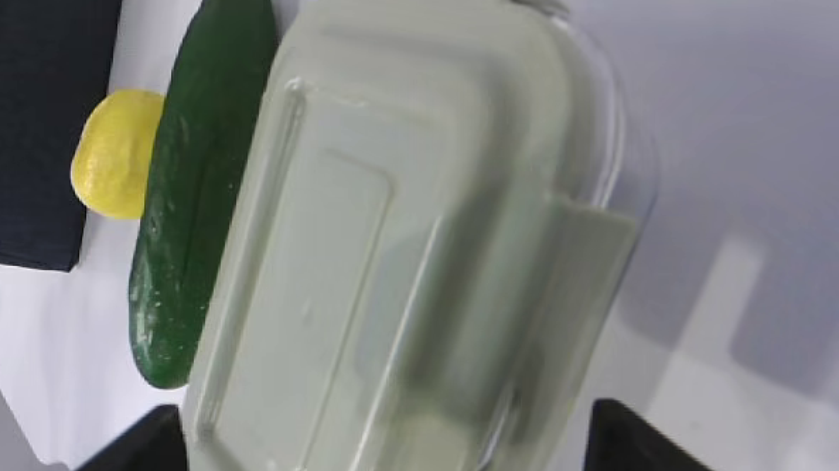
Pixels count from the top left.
Q1. Toward the bag at (23, 57): does the cucumber go closer to the camera or farther from the camera?
1: farther 2: closer
A1. 1: farther

Q2. Seen in this image, does the lemon lie left or right of the gripper?
1: left 2: right
A2. 1: left

Q3. In the picture, does the cucumber sit to the left or to the right of the jaws of the gripper?
1: right 2: left
A3. 2: left

Q4. Seen from the wrist camera, is moving the bag at (23, 57) toward the cucumber a move to the right or to the left?
1: right 2: left
A4. 1: right

Q5. Which direction in the image, down or up, should the lemon be moved toward the bag at (23, 57)?
1: down 2: up
A5. 2: up

Q6. Which vertical image direction gets the gripper out of the way of the cucumber?
1: up 2: down
A6. 2: down

